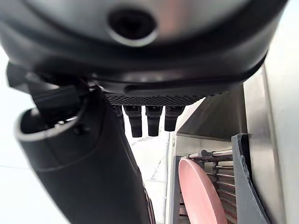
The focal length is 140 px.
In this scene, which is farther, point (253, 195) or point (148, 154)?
point (148, 154)

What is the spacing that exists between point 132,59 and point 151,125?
0.373 ft

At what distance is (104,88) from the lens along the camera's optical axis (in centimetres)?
6.4

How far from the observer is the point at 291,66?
0.103m

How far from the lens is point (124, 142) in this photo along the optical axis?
0.071 m

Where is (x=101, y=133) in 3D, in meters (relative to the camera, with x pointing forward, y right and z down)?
(0.059, -0.020, 0.007)

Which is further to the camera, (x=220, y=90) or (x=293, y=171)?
(x=293, y=171)

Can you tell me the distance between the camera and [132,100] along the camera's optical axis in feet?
0.306

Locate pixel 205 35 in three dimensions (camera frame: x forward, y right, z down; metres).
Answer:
(0.047, 0.019, -0.027)

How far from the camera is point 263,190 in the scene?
116 mm

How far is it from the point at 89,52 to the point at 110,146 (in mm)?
38

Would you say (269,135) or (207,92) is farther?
(269,135)

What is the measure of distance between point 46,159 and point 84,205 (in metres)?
0.026

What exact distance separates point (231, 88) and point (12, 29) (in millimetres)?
84

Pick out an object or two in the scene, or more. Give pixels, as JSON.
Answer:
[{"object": "plate", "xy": [198, 196]}]

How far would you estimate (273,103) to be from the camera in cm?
11.5

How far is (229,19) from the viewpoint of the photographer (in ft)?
0.142

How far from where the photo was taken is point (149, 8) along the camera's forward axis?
0.041m
